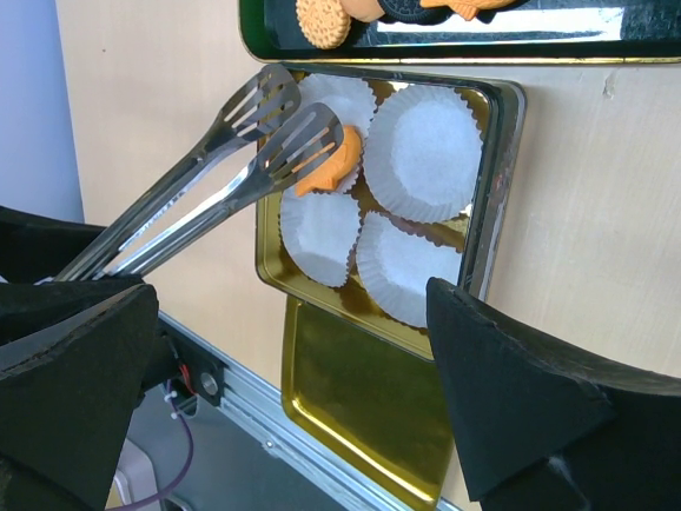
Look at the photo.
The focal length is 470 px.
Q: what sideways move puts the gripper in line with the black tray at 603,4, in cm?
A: The lateral move that lines the hand up with the black tray at 603,4 is 15.5 centimetres to the right.
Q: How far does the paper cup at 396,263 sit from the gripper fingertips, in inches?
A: Measured at the fingertips, my distance to the paper cup at 396,263 is 8.2 inches.
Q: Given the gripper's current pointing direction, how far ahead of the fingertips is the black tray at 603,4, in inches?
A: Along the tool axis, the black tray at 603,4 sits beyond the tool tip by 6.0 inches.
